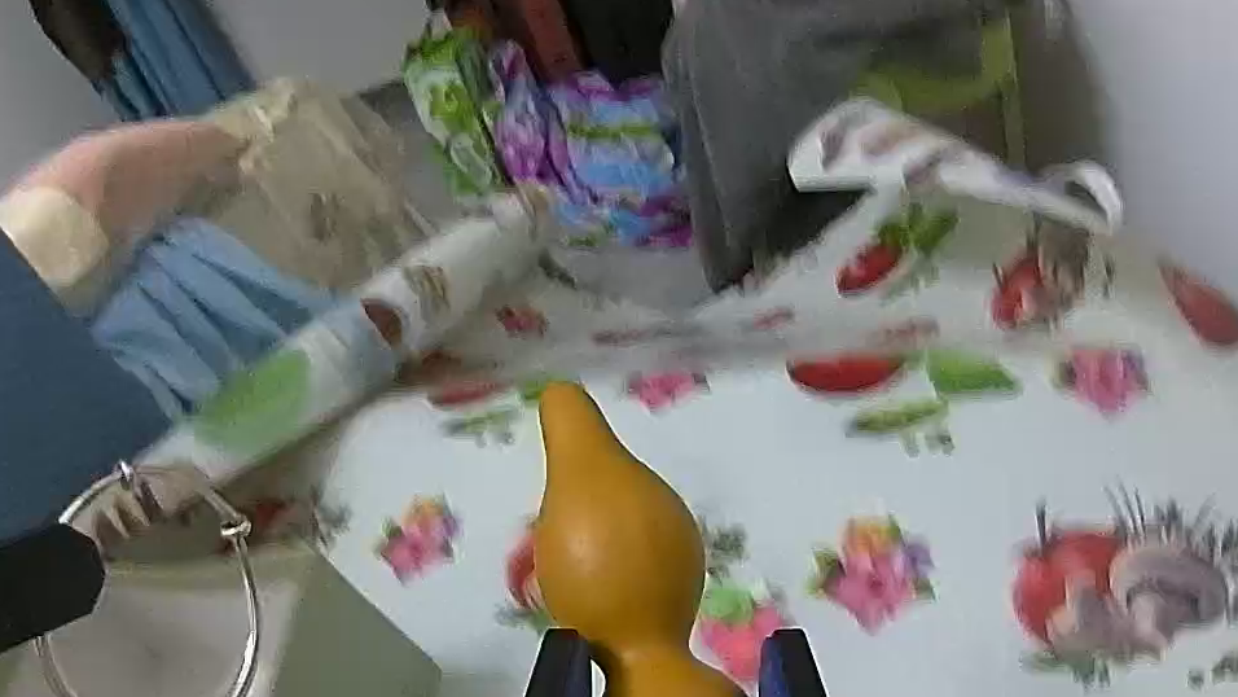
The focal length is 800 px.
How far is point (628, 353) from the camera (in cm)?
69.7
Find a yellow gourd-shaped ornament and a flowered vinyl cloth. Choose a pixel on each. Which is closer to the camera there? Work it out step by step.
Yellow gourd-shaped ornament: pixel (617, 539), depth: about 12.6 cm
Flowered vinyl cloth: pixel (1062, 521), depth: about 33.4 cm
Depths: 12.6 < 33.4
Answer: yellow gourd-shaped ornament
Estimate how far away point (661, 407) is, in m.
0.441
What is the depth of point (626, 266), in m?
1.251
